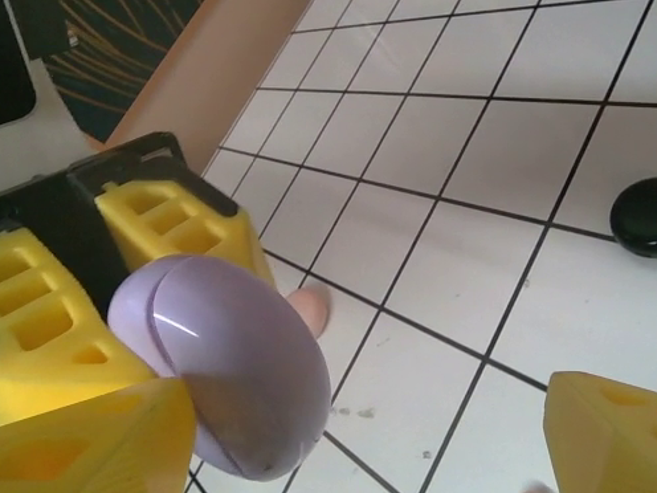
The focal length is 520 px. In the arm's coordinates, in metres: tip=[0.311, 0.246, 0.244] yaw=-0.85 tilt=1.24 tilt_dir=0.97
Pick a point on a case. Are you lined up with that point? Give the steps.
Case: pixel (233, 370)
Spot straight below the gripper: below the picture
Offset right in the picture ≈ -0.014 m
Offset up in the picture ≈ 0.003 m
Picture right, in the arm's axes = (cos(yaw), sin(yaw)) = (cos(-0.85), sin(-0.85)) = (0.660, -0.751)
Picture up, in the arm's axes = (-sin(yaw), cos(yaw)) = (0.751, 0.660)
Move = offset right × picture right + offset up × picture up = -0.014 × (0.660, -0.751) + 0.003 × (0.751, 0.660) = (-0.007, 0.012) m
New position = tip + move = (0.311, 0.246) + (-0.007, 0.012) = (0.304, 0.258) m
Length of the move = √((-0.007)² + 0.012²) = 0.014 m
Lined up (within 0.02 m)? 0.014 < 0.02, so yes
